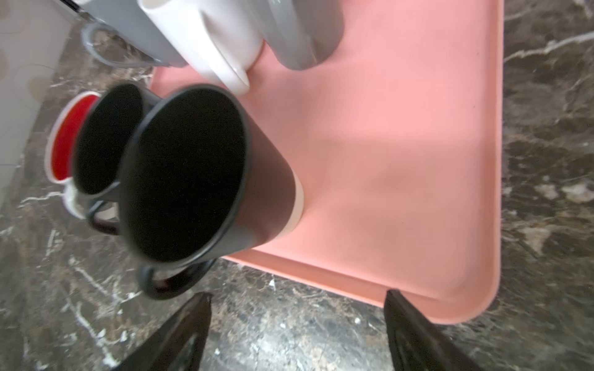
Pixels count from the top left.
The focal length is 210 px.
Suppose the image is a map with north at the top. Is the black mug @ <116, 115> north of the tall grey ceramic mug @ <300, 26>?

no

Which side of the black mug @ <116, 115> is the midpoint between the tall grey ceramic mug @ <300, 26> and the black mug @ <116, 115>, left or right?

right

Going from the bottom of the image toward the top, which do you get to later: the tall grey ceramic mug @ <300, 26> or the black mug @ <116, 115>?

the tall grey ceramic mug

After flipping this image so left swaps with right, is the black mug @ <116, 115> on the right or left?

right

